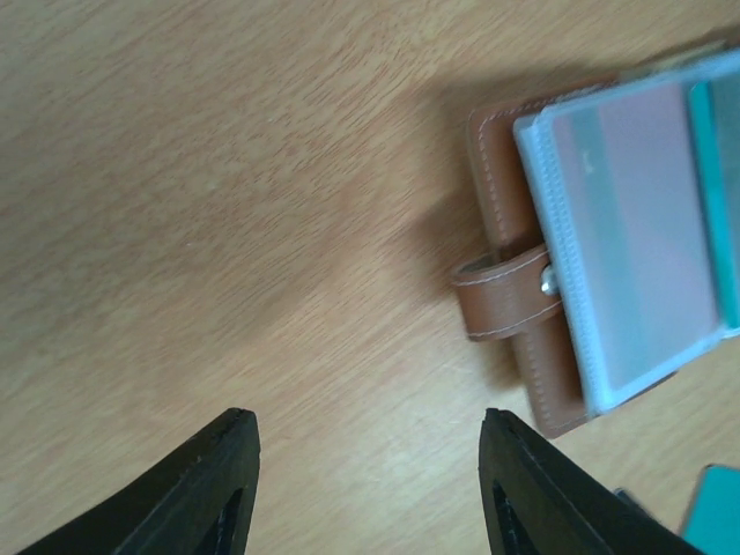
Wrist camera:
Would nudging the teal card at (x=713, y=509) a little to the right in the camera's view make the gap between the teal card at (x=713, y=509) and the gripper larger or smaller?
larger
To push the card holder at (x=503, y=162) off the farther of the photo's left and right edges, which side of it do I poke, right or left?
right
